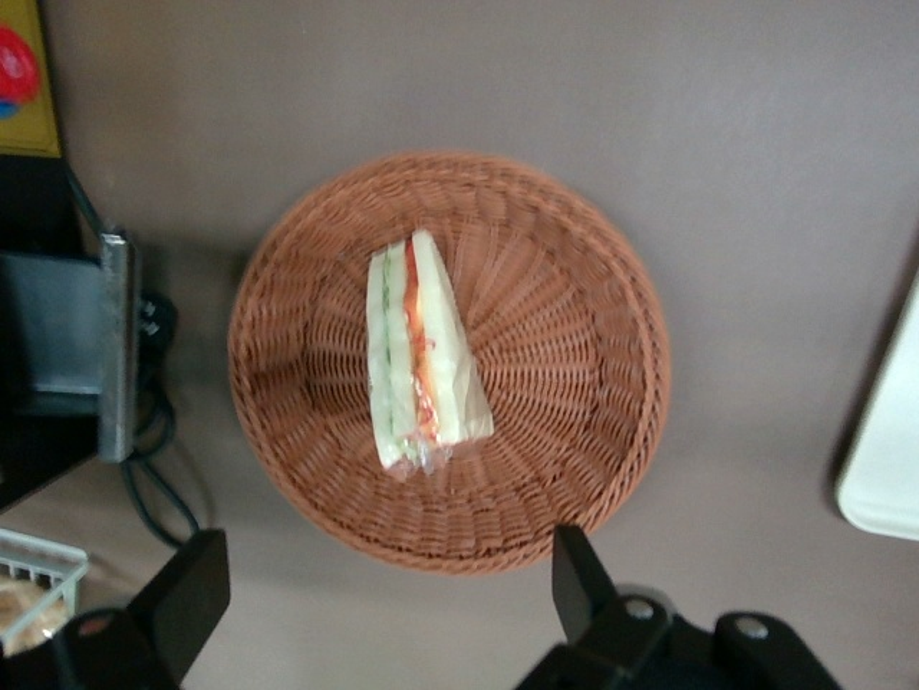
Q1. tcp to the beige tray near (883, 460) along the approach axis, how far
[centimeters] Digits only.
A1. 22.9

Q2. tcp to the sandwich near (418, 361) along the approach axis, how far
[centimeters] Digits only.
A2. 16.0

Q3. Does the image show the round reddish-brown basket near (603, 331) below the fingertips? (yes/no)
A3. no

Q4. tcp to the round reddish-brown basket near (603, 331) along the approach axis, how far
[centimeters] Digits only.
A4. 22.6

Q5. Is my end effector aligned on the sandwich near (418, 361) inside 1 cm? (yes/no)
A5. no

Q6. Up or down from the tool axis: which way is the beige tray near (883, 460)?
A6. down

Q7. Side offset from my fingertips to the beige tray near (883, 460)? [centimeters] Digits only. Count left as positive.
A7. -31.9

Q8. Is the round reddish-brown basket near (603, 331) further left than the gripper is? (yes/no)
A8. no

